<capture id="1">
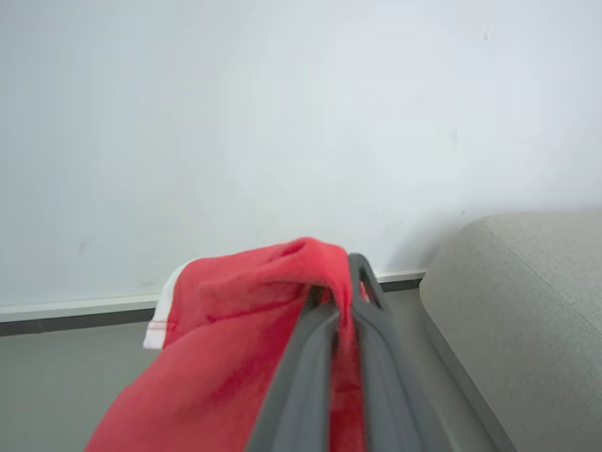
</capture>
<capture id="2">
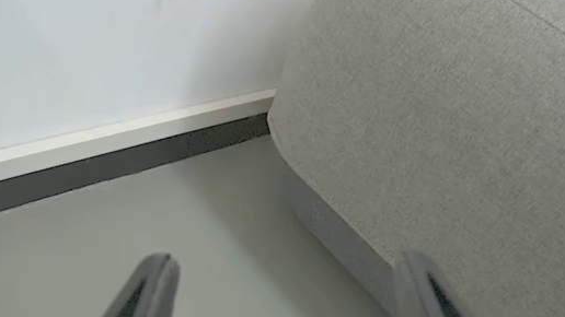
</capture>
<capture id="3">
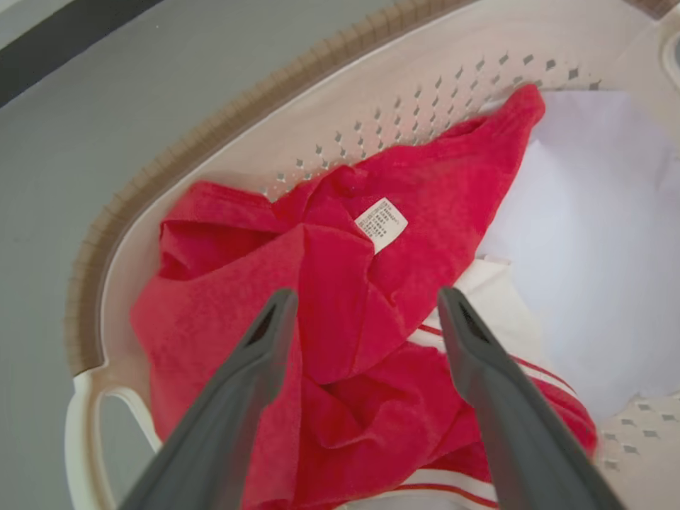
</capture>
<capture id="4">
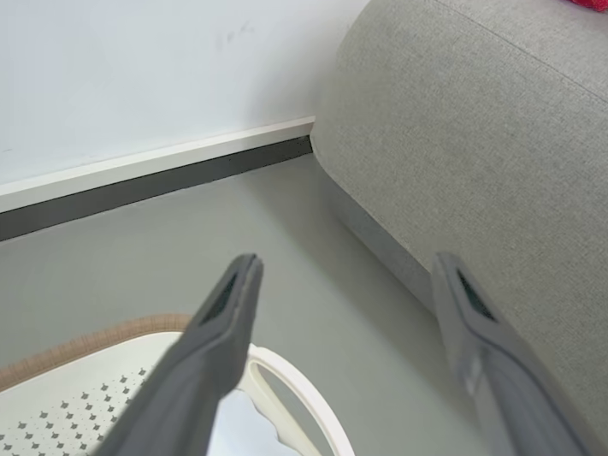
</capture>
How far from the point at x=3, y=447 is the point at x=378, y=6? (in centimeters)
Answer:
approx. 47.3 centimetres
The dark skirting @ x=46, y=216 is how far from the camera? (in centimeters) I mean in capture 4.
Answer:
approx. 49.2 centimetres
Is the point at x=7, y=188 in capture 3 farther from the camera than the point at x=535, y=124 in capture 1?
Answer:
no
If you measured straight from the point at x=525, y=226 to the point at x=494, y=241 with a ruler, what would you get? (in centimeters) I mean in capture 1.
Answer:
approx. 7.0 centimetres
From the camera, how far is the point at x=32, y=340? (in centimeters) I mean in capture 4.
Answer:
approx. 40.8 centimetres
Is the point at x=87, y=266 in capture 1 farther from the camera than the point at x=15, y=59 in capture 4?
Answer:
yes
